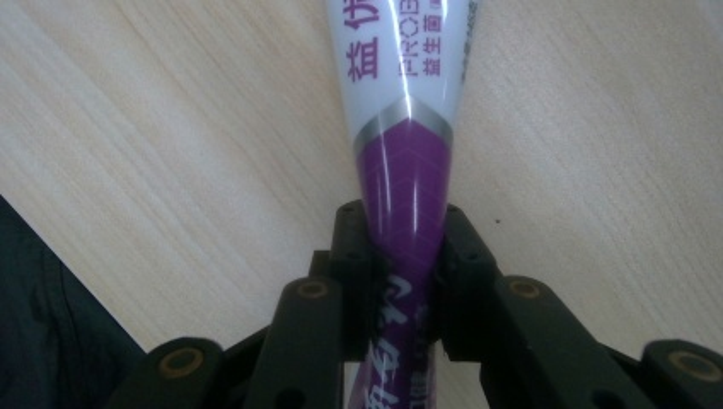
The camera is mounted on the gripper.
Prompt: Would you say the surface at [595, 193] sits under 7 in away from the camera? Answer yes or no.
Response: yes

Prompt: Would you say the surface at [653, 130] sits under 2 in away from the camera? Answer yes or no.
Response: no

Prompt: Would you say the surface at [53, 33] sits under 2 in away from the camera? Answer yes or no.
Response: no

Prompt: Would you say the surface at [563, 154] sits under 2.1 in away from the camera? Answer yes or no.
Response: no

Prompt: Would you say the surface at [406, 256] sits under 6 in away from the camera? Answer yes or no.
Response: yes

Prompt: Would you say the surface at [655, 104] sits under 8.1 in away from the camera? Answer yes or no.
Response: yes

Prompt: In the actual world, the surface at [595, 193] is how far from the surface at [653, 130] (inches)?
Response: 1 in

